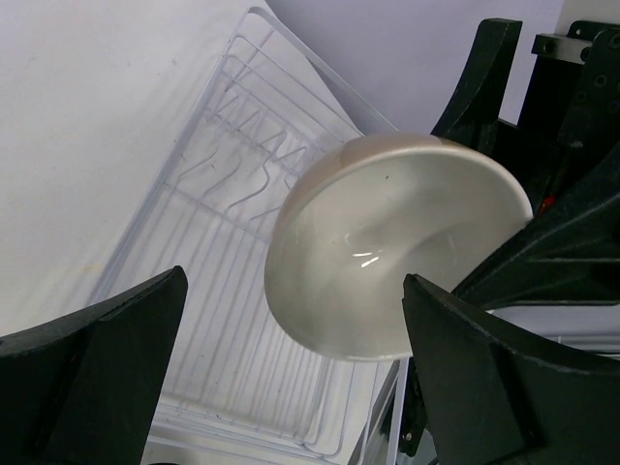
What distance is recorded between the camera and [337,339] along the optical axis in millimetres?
180

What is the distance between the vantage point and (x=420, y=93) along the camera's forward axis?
1.928ft

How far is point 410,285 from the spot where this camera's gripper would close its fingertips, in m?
0.044

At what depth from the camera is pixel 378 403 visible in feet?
1.682

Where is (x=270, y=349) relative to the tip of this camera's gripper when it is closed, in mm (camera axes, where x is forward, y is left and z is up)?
(283, 37, -113)

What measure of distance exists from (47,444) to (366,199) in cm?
13.8

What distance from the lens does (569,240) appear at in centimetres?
14.6

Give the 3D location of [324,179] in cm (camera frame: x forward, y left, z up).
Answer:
(13.0, -0.5, 1.9)

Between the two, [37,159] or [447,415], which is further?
[37,159]

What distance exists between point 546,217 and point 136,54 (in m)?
0.433

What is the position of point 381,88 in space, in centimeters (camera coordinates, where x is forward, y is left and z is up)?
(61.3, -11.8, 23.7)

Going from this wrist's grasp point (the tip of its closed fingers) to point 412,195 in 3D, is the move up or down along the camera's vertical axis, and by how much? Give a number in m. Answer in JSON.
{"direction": "up", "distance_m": 0.035}

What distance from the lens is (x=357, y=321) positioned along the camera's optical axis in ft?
0.609

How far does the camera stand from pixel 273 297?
16.0 cm

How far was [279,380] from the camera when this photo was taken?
0.430 m

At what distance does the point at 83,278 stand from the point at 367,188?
286 mm

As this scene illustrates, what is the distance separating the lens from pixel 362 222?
18.1 centimetres

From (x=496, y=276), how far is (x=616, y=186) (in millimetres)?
51

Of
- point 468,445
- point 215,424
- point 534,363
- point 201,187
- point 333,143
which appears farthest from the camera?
point 333,143

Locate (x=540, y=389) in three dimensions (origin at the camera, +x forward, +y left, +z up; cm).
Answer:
(6.1, -3.8, -2.5)

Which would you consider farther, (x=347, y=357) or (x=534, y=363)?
(x=347, y=357)

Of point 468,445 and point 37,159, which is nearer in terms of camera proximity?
point 468,445

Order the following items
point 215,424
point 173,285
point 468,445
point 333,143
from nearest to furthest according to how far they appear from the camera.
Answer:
point 468,445 → point 173,285 → point 215,424 → point 333,143

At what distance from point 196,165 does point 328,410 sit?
33.2cm

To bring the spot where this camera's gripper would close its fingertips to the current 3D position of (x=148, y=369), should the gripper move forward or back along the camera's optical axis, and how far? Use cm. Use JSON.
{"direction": "back", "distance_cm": 3.3}

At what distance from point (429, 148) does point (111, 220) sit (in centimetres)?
32.5

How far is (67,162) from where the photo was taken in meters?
0.347
